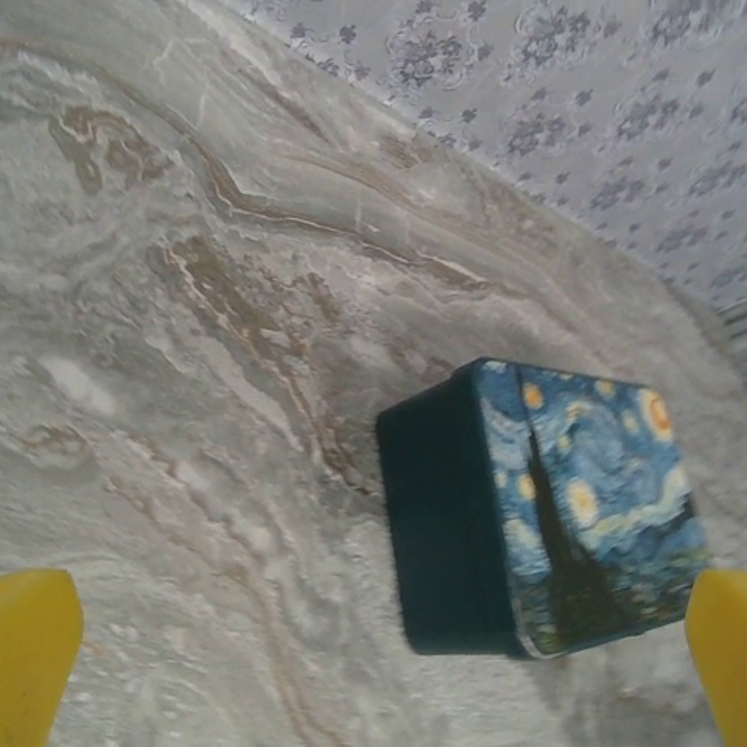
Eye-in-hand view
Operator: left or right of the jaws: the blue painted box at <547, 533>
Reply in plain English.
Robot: The answer is right.
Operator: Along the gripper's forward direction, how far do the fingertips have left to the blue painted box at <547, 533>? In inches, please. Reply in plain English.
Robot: I'd say 5.5 inches.
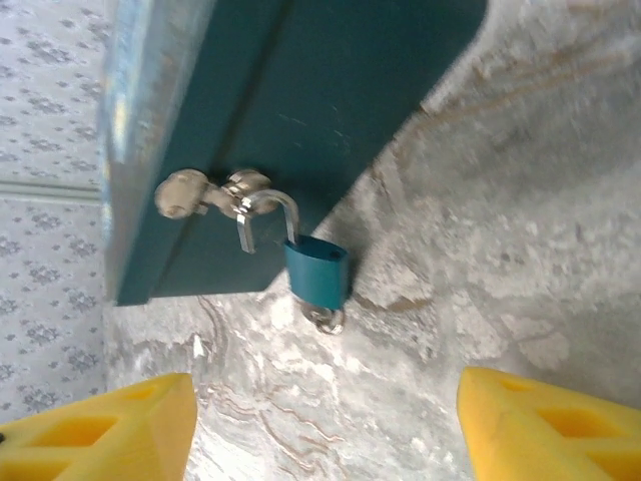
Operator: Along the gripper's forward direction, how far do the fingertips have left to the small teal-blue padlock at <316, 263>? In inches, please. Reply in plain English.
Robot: I'd say 2.1 inches.
